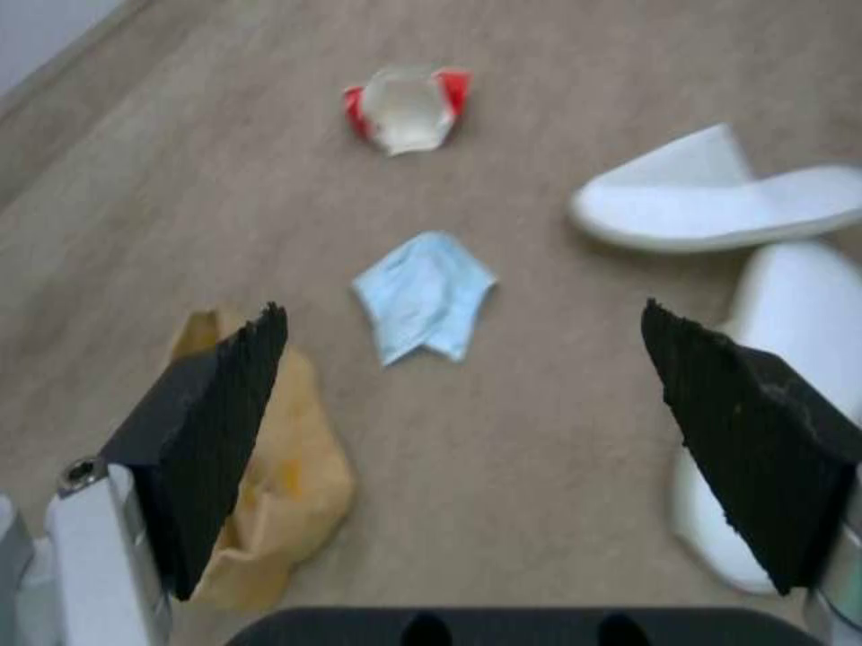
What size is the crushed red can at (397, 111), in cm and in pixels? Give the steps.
True size ≈ 14.2 cm
Endpoints: (345, 111), (461, 111)
Size in the image = 461 - 345 = 116 px
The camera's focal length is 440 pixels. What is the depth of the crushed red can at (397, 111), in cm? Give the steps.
Depth = focal length · true size / size in the image = 440 · 14.2 / 116 = 53.9 cm
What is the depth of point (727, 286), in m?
0.41
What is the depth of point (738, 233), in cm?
37.2
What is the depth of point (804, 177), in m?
0.40
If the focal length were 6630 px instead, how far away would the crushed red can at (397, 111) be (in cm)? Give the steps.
Depth = focal length · true size / size in the image = 6630 · 14.2 / 116 = 811.6 cm
